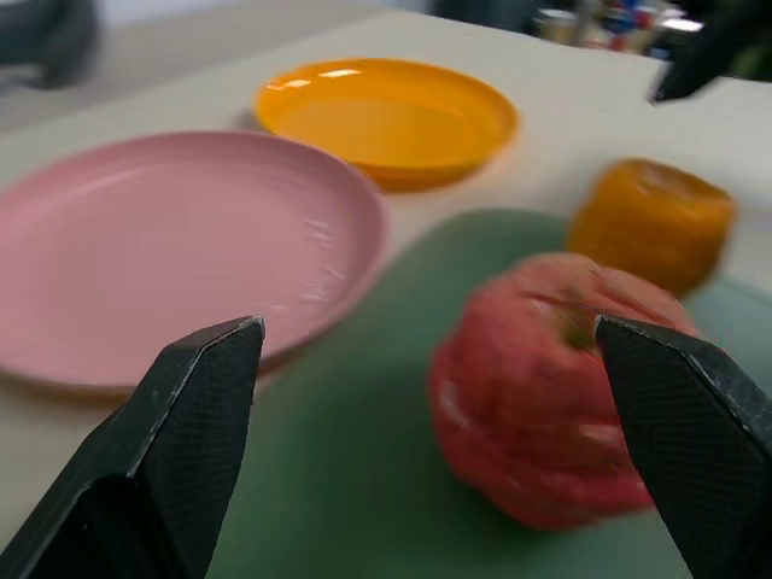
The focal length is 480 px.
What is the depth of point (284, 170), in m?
0.293
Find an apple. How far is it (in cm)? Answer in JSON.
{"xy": [555, 387], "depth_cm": 11.2}
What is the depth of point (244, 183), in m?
0.290
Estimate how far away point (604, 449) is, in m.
0.112
